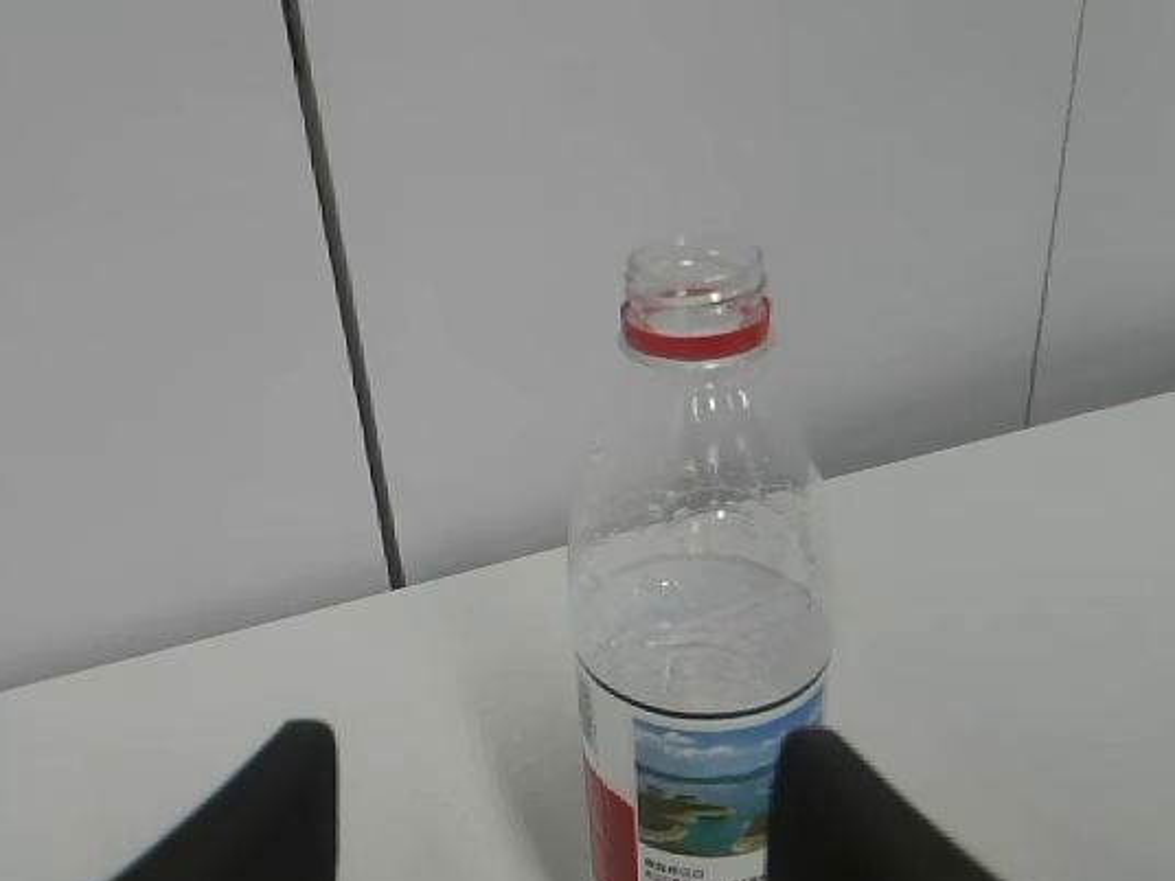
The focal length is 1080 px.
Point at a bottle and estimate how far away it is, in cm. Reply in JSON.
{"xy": [702, 630], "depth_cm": 24.4}
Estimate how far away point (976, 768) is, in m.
0.390
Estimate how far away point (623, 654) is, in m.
0.251
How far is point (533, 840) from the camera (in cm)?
38.1
